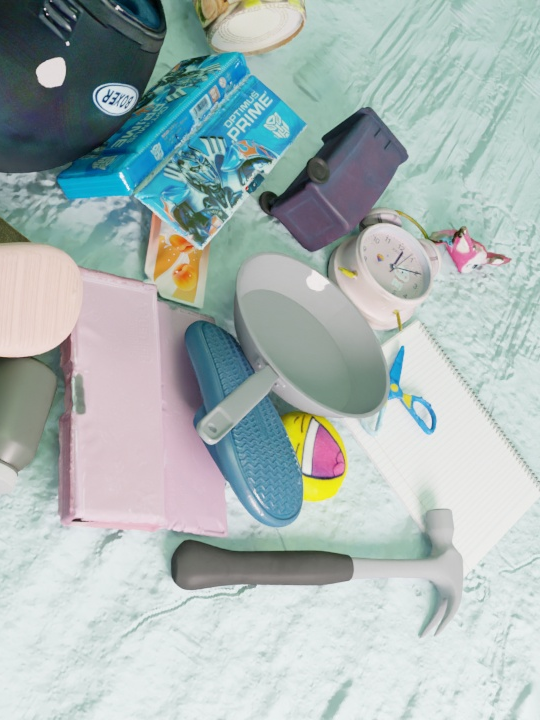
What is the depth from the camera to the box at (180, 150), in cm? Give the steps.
Edges: (76, 199), (231, 52)
Real size parallel to the image plane ≈ 21.8 cm
Size in pixels = √((231 − 76)² + (199 − 52)²) = 214 px
Focal length ≈ 920 px
Distance from the camera = focal length × real size / size in pixels = 920 × 21.8 / 214 = 93.7 cm
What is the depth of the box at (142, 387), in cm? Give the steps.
Edges: (142, 281), (139, 529)
Real size parallel to the image plane ≈ 22.4 cm
Size in pixels = √((142 − 139)² + (529 − 281)²) = 248 px
Distance from the camera = focal length × real size / size in pixels = 920 × 22.4 / 248 = 83.1 cm
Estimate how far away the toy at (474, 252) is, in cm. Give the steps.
Edges: (429, 237), (511, 260)
Real size parallel to the image plane ≈ 10.5 cm
Size in pixels = √((511 − 429)² + (260 − 237)²) = 85 px
Distance from the camera = focal length × real size / size in pixels = 920 × 10.5 / 85 = 113.6 cm
